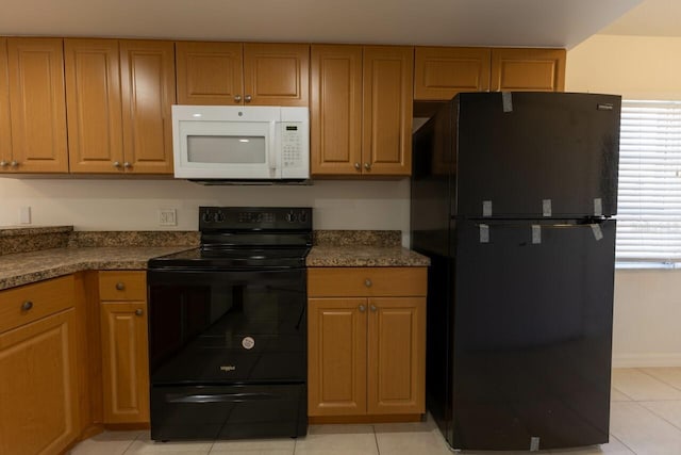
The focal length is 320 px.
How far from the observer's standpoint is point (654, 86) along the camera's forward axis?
7.13 ft

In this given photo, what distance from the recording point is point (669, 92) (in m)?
2.17

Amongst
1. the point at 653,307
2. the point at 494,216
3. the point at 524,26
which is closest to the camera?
the point at 494,216

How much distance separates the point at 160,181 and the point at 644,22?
326cm

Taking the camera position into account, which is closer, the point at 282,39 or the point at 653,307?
the point at 282,39

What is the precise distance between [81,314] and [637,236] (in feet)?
11.0

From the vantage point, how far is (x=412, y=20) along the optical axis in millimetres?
1594

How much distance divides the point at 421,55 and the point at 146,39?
1.52 metres

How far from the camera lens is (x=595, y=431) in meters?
1.47

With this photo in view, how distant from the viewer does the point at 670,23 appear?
202 cm

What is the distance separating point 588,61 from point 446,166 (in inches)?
63.7

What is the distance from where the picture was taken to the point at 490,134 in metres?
1.36

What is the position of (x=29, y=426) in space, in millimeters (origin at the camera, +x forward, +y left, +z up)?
(1234, 1205, -770)

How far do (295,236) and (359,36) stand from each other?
121 cm

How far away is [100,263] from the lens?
4.90ft

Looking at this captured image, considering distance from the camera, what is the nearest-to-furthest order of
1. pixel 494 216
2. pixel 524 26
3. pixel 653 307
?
pixel 494 216, pixel 524 26, pixel 653 307

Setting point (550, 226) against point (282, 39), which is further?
point (282, 39)

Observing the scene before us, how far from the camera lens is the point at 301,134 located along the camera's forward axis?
1723mm

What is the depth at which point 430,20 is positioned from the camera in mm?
1595

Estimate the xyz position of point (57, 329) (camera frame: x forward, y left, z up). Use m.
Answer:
(1.35, 1.20, -0.43)

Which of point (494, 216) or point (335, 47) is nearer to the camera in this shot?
point (494, 216)

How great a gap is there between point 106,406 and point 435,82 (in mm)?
2384

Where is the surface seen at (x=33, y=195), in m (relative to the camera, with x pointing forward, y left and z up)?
(2.05, 1.98, 0.21)
